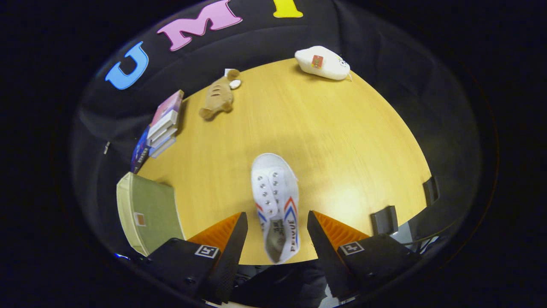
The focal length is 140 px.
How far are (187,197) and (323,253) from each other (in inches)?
16.12

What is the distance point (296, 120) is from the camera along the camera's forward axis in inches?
13.67

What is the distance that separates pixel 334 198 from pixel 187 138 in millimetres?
521

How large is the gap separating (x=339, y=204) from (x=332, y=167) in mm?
87

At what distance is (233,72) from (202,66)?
0.907 feet

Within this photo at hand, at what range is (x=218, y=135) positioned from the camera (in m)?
0.40

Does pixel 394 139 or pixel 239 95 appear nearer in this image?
pixel 394 139

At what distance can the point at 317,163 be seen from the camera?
29.0 centimetres

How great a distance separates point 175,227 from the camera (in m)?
0.29

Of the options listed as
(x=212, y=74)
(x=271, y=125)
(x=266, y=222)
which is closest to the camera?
(x=266, y=222)

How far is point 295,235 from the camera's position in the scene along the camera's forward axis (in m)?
0.20

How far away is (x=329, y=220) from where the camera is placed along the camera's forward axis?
4.74 inches

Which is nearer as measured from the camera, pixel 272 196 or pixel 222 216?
pixel 272 196

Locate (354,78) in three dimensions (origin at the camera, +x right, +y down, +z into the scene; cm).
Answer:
(26.8, -32.4, 35.7)

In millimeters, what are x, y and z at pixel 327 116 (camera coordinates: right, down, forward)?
(128, -126, 328)

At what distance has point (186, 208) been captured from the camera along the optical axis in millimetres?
334

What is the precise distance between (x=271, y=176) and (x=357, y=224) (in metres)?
0.21

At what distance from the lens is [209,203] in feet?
1.06

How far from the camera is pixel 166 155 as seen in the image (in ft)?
1.46

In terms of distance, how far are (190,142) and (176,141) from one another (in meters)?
0.10

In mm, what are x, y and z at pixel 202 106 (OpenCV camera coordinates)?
(-329, -263, 510)

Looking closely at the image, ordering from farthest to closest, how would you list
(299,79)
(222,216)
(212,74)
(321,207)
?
1. (212,74)
2. (299,79)
3. (222,216)
4. (321,207)

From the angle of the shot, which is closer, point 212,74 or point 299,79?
point 299,79
